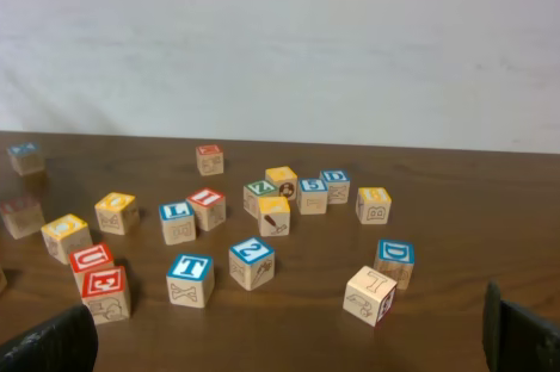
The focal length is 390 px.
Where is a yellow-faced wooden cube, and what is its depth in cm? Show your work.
Pixel: (66, 233)
Edge pixels: (47, 248), (89, 229)
Apparent size = √((89 - 47)² + (248 - 229)²) = 46 px
Real size ≈ 4.1 cm
Distance = focal length × real size / apparent size = 390 × 4.1 / 46 = 34.8 cm
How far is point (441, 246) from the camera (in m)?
0.41
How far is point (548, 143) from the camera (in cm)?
63.6
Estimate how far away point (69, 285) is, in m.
0.33
